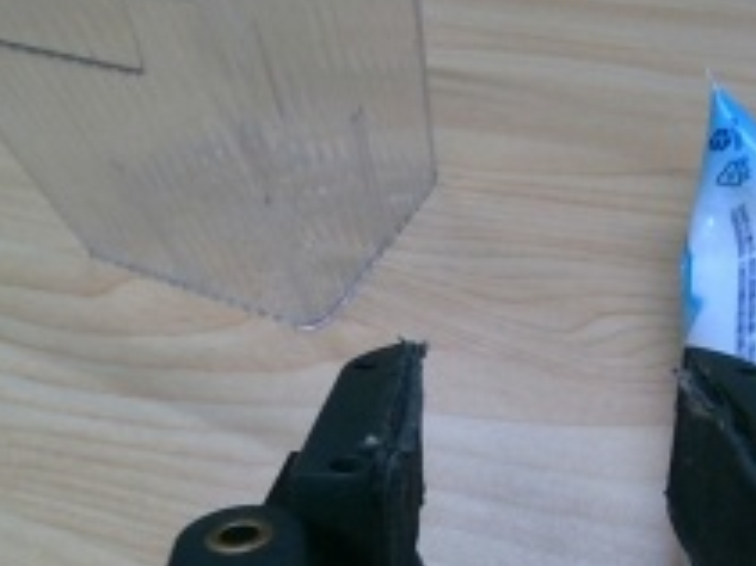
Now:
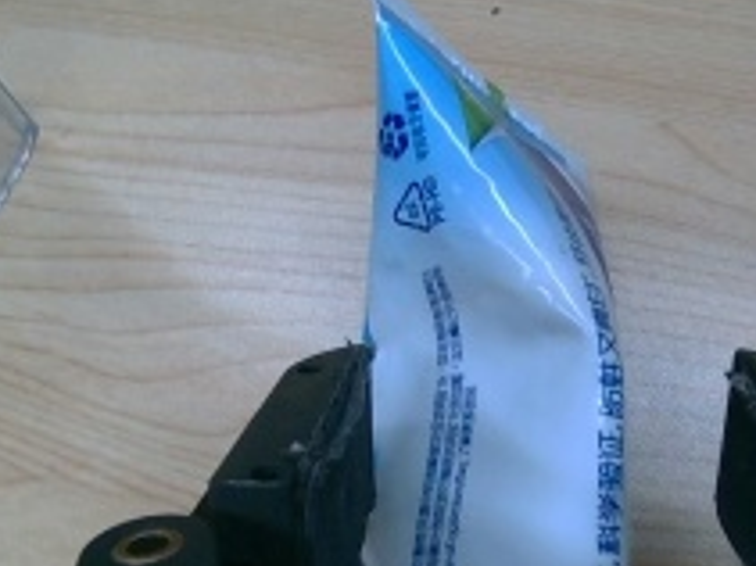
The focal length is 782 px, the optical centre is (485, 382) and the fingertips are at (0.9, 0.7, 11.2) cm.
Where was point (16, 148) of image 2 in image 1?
[427, 183]
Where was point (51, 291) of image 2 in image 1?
[450, 255]
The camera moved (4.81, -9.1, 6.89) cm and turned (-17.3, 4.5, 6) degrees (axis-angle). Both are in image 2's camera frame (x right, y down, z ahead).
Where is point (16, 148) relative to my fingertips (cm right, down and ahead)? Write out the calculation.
Same point in image 1: (427, 183)
Lens distortion: small
Corrected for the turn = (427, 183) rotated by (17.3, -4.5, -6) degrees = (315, -90)
Disparity in x = 315 - 16 = 299 px
Pixels from centre = 315 - 485 = -170 px
Depth = (focal length * move right - pixels from centre * move ahead) / disparity = (782 * 4.81 - (-170) * 6.89) / 299 = (3761.42 - (-1171.3)) / 299 = 4932.72 / 299 = 16.5 cm
Right of the camera = (x - centre x) * depth / focal length = (16 - 485) * 16.5 / 782 = -9.9 cm
Down from the camera = (y - centre y) * depth / focal length = (148 - 382) * 16.5 / 782 = -4.9 cm
Offset = (right, down, depth) - fingertips = (-9.9, -4.9, 16.5) - (0.9, 0.7, 11.2) = (-10.8, -5.6, 5.3) cm
Is that point where the fingertips would close? no
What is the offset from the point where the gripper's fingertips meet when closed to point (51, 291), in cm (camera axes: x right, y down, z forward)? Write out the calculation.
Same point in image 1: (450, 255)
Lens distortion: small
Corrected for the turn = (450, 255) rotated by (17.3, -4.5, -6) degrees = (353, -2)
Disparity in x = 353 - 51 = 302 px
Pixels from centre = 353 - 485 = -132 px
Depth = (focal length * move right - pixels from centre * move ahead) / disparity = (782 * 4.81 - (-132) * 6.89) / 302 = (3761.42 - (-909.48)) / 302 = 4670.9 / 302 = 15.5 cm
Right of the camera = (x - centre x) * depth / focal length = (51 - 485) * 15.5 / 782 = -8.6 cm
Down from the camera = (y - centre y) * depth / focal length = (291 - 382) * 15.5 / 782 = -1.8 cm
Offset = (right, down, depth) - fingertips = (-8.6, -1.8, 15.5) - (0.9, 0.7, 11.2) = (-9.5, -2.5, 4.3) cm
Is that point where the fingertips would close? no
